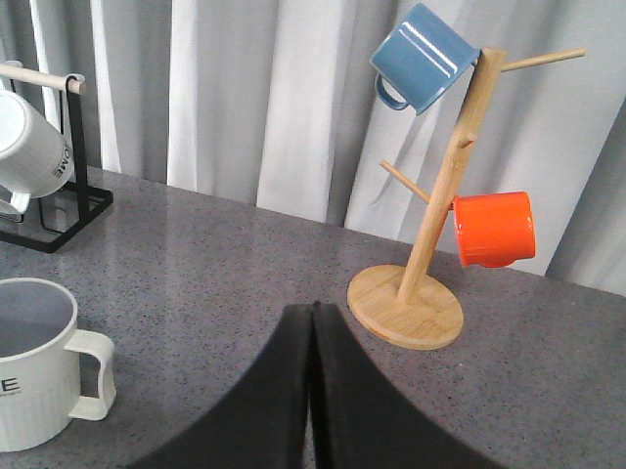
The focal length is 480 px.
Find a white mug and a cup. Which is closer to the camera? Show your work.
White mug: pixel (51, 380), depth ≈ 32.7 cm
Cup: pixel (423, 56), depth ≈ 39.8 cm
Comparison: 32.7 < 39.8
Closer: white mug
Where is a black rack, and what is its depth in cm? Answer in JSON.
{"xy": [92, 199], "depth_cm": 63.0}
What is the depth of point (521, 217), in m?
0.45
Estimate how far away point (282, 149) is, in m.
0.66
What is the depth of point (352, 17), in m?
0.54
